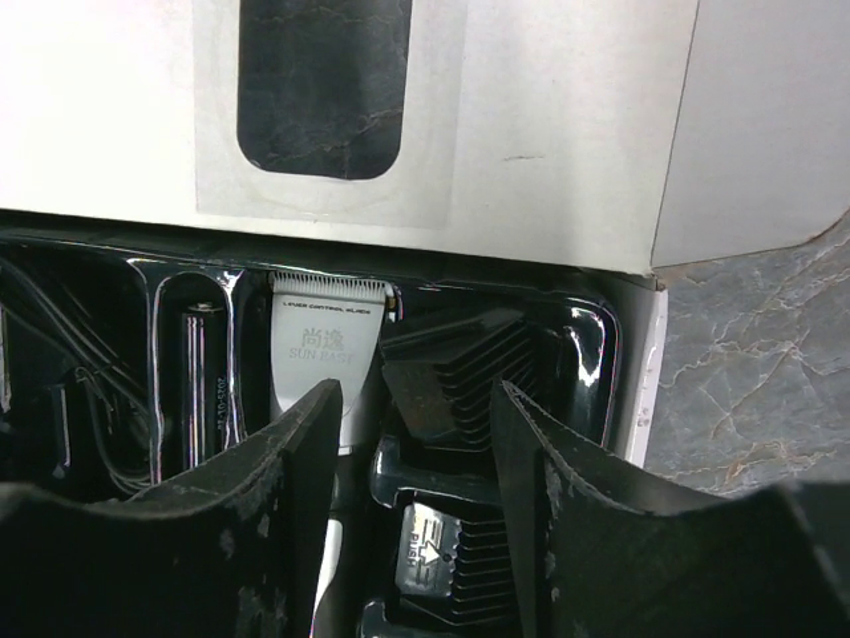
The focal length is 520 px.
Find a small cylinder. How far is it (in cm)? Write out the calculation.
Pixel: (202, 322)
Endpoints: (182, 385), (226, 385)
Apparent size = 226 - 182 = 44 px
Actual size: about 1.4 cm
Depth = focal length * actual size / apparent size = 520 * 1.4 / 44 = 16.5 cm
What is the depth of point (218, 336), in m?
0.165
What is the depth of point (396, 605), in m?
0.177
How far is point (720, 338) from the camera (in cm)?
19.9
